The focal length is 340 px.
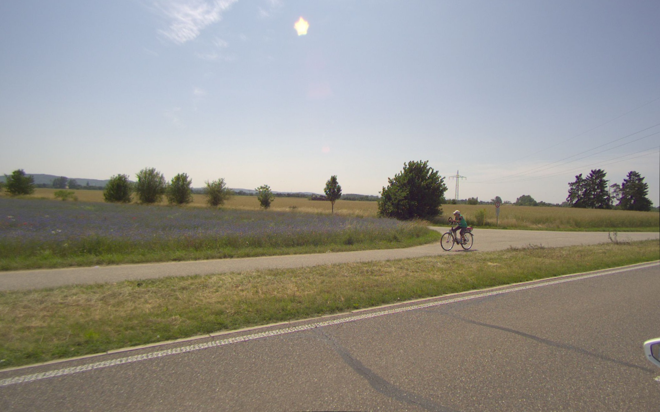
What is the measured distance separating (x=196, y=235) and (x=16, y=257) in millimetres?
4494

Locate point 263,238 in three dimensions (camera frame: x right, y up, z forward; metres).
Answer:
(-2.55, -1.06, 12.56)

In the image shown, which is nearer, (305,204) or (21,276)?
(21,276)

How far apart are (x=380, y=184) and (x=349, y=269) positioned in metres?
32.2

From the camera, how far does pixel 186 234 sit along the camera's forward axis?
37.3 feet

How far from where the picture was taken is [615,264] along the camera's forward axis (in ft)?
31.2

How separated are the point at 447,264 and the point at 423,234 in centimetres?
809

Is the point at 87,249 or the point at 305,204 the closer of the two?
the point at 87,249

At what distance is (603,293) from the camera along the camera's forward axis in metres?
6.19

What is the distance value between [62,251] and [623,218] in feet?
163

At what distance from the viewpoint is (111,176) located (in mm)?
56310

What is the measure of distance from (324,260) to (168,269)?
384 centimetres

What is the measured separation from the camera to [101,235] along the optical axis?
10.0 meters

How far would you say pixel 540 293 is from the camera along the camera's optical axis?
20.0 ft

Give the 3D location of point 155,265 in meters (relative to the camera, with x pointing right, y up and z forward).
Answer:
(-4.38, -1.37, 8.38)

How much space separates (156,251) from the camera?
385 inches

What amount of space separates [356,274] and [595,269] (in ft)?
20.9

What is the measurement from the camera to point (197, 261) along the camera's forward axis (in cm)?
943

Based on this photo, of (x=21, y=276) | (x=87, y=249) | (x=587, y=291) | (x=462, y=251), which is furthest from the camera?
(x=462, y=251)

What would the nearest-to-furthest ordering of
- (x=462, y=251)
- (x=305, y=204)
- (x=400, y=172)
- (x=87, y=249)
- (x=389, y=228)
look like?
(x=87, y=249), (x=462, y=251), (x=389, y=228), (x=400, y=172), (x=305, y=204)

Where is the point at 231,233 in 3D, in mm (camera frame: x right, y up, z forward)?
(-3507, -847, 11793)

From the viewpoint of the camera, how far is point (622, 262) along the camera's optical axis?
1000cm

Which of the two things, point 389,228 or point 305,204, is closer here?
point 389,228
